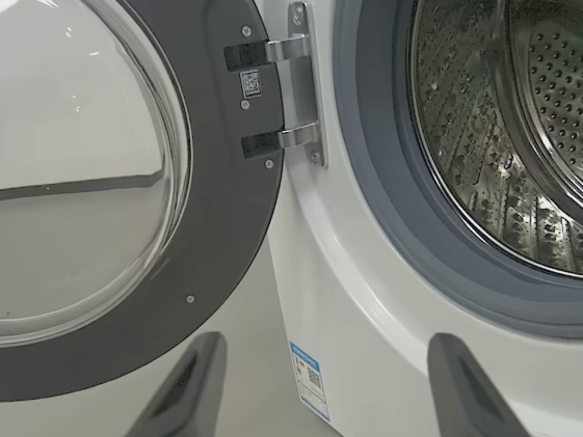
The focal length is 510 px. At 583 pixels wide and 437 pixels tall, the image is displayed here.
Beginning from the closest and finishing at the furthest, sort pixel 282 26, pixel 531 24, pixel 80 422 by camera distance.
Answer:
pixel 282 26 < pixel 531 24 < pixel 80 422

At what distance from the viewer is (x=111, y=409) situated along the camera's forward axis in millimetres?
734

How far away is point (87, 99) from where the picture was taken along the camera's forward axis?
37.8cm

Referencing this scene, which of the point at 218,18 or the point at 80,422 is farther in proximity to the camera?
the point at 80,422

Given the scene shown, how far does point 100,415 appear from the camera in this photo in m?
0.724

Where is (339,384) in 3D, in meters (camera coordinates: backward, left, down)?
(-0.576, -0.056, 0.194)

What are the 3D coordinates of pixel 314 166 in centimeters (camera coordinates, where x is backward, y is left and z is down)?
(-49.6, -2.3, -4.9)

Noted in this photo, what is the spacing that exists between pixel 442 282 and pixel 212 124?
0.750 ft

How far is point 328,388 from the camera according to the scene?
1.978 feet

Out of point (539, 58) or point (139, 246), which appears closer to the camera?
point (139, 246)

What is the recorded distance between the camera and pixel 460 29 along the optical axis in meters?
0.554

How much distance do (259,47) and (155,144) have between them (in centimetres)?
11.7

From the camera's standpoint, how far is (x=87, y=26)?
363 mm

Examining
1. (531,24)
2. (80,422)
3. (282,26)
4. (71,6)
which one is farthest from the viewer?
(80,422)

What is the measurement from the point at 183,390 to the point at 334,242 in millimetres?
423

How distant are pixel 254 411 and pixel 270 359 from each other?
11.6cm

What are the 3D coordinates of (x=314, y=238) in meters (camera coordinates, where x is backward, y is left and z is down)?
(-0.505, -0.024, 0.021)

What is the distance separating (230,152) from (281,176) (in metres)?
0.059

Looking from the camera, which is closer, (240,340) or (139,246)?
(139,246)

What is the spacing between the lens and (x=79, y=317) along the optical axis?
43.9cm

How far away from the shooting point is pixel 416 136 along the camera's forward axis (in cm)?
46.5

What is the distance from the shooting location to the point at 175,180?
42.6cm

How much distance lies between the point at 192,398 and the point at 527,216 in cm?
60.2
